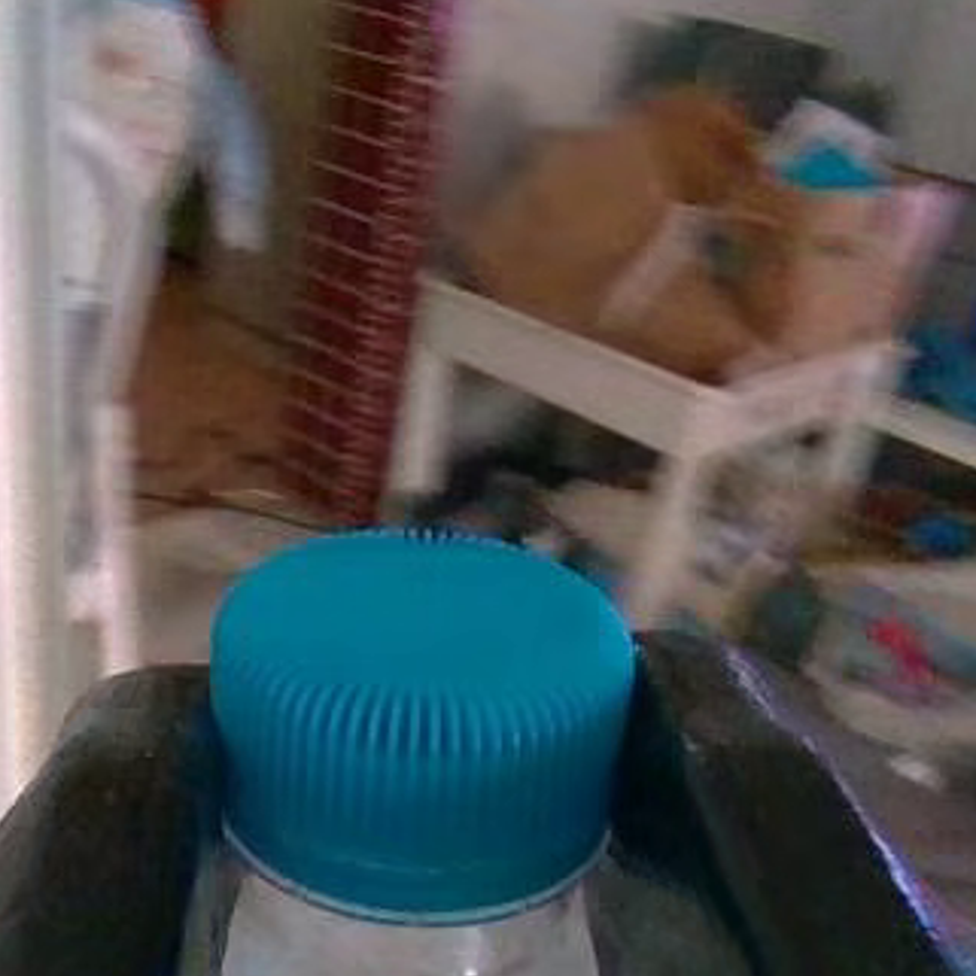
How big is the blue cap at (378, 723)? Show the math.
Real size ≈ 2.7 cm
Endpoints: (213, 710), (619, 744)
Size in the image = √((619 − 213)² + (744 − 710)²) = 407 px
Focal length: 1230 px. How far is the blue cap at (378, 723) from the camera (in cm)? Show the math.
Depth = focal length × real size ÷ size in the image = 1230 × 2.7 ÷ 407 = 8.2 cm
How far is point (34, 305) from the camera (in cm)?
59.0
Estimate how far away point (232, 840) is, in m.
0.084
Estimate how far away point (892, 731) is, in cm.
116.9
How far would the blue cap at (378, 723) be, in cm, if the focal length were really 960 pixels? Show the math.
Depth = focal length × real size ÷ size in the image = 960 × 2.7 ÷ 407 = 6.4 cm
